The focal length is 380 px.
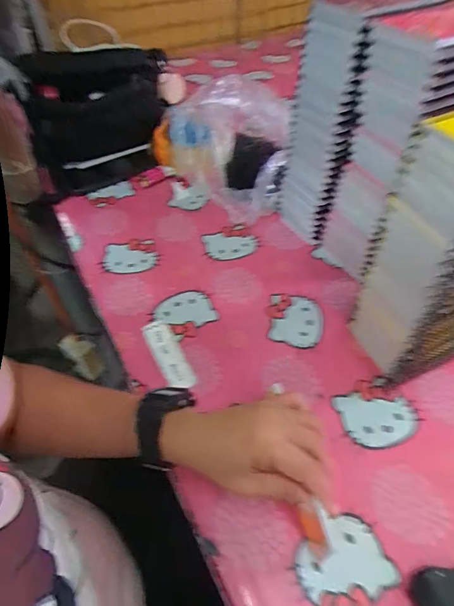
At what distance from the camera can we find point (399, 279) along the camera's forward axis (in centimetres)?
36.7

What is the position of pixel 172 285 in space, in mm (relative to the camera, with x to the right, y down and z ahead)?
(-76, -25, 541)

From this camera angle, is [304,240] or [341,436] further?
[304,240]

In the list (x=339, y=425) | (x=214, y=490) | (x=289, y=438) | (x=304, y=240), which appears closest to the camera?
(x=289, y=438)

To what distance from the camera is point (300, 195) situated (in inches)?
22.30

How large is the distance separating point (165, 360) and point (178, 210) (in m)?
0.294

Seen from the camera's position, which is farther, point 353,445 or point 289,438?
point 353,445

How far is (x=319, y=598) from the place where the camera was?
1.035 ft

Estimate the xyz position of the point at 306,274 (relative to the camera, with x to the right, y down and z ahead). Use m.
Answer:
(0.114, -0.041, 0.546)

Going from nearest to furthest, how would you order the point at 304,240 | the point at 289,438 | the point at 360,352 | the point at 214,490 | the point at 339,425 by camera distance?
the point at 289,438 < the point at 214,490 < the point at 339,425 < the point at 360,352 < the point at 304,240

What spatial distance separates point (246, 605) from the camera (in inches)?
12.38

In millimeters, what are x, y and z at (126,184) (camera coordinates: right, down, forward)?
(-181, -214, 690)

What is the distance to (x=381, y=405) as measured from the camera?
0.421 m

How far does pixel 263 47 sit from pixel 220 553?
129.6 cm

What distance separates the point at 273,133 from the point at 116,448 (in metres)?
0.647

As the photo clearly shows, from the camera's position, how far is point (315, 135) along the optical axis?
0.504 meters

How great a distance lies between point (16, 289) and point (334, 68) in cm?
74.3

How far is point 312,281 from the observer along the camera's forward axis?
21.14 inches

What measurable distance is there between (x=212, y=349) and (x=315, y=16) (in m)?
0.400

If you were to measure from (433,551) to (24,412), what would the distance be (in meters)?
0.384

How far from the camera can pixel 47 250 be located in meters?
0.731

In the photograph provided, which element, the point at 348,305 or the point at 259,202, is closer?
the point at 348,305

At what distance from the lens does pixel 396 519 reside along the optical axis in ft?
1.145
